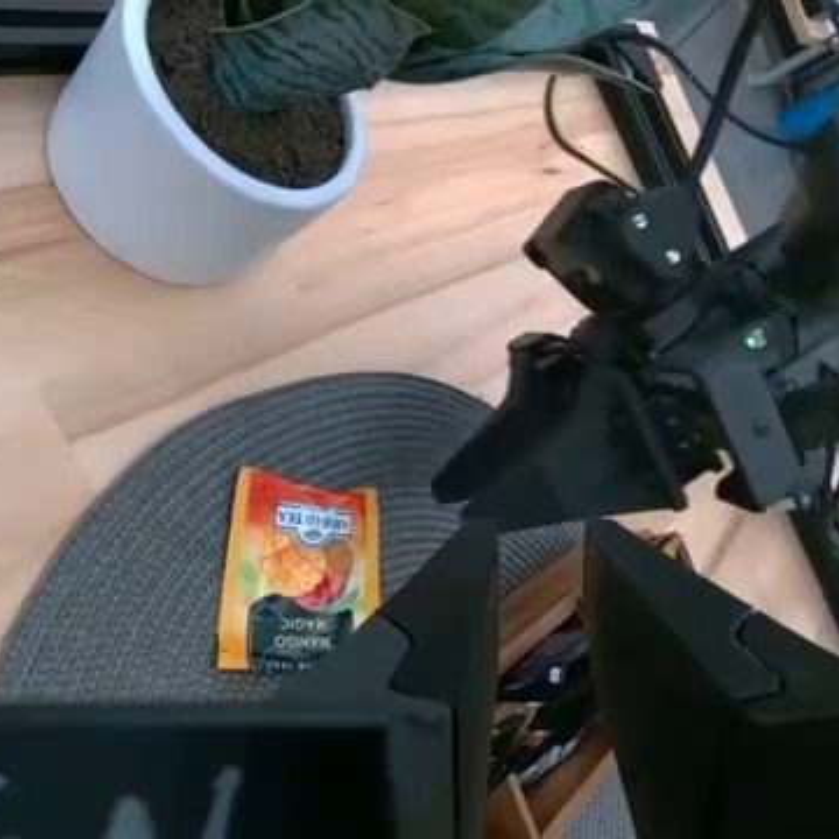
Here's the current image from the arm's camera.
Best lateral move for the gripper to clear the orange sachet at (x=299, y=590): right.
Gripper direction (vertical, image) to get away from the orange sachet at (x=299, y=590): up.
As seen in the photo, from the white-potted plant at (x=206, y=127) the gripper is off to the right.
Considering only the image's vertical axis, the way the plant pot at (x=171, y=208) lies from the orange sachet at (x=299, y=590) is up.
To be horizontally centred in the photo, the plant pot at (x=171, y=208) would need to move right.
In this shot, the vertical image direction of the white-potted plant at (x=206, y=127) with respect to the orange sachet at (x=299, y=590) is up.
